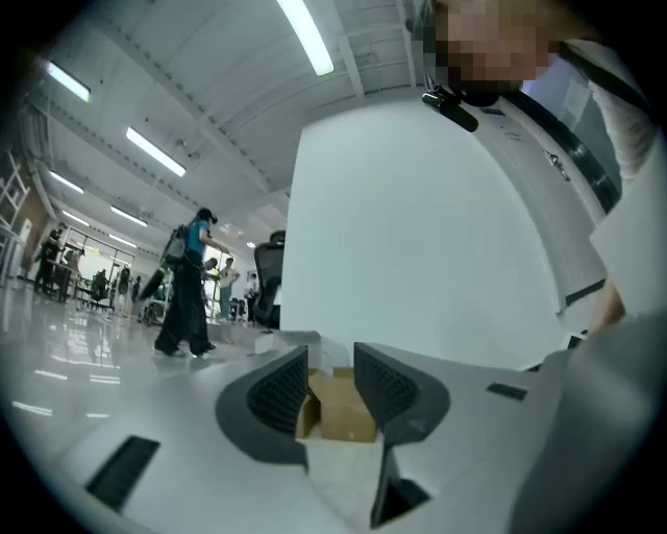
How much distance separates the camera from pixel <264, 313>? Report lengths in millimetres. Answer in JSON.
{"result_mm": 1248}
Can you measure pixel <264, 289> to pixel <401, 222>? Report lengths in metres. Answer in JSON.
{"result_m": 1.216}
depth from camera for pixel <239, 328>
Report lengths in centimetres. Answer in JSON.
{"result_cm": 227.6}
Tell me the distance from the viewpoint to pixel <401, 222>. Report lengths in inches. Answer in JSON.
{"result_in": 29.2}
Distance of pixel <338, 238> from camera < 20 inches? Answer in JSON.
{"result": false}
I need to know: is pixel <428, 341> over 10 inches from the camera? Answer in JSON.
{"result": true}
